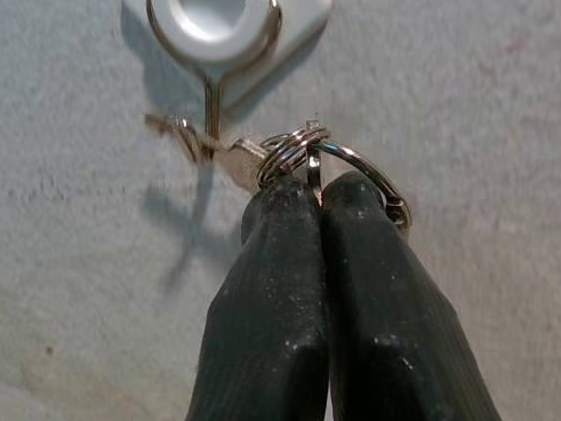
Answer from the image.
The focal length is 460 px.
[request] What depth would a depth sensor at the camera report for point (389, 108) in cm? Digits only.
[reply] 10.4
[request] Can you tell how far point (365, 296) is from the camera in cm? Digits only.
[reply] 6.4
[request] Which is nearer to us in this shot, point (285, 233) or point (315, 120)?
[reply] point (285, 233)
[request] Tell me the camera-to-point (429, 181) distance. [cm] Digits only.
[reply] 10.8
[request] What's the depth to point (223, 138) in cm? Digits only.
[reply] 12.3
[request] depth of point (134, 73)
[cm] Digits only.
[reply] 12.2
